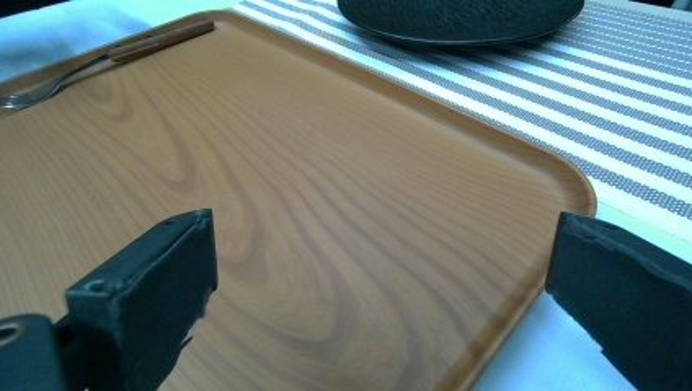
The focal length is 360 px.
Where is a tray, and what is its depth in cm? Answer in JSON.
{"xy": [385, 204], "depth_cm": 17.8}
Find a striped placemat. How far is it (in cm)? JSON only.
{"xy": [585, 88], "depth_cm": 24.1}
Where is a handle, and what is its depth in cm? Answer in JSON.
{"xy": [133, 51], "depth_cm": 30.9}
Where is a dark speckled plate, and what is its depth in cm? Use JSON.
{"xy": [423, 21], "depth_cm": 30.6}
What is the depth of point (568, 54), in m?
0.273
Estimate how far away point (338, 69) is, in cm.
26.4
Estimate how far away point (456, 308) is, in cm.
13.9
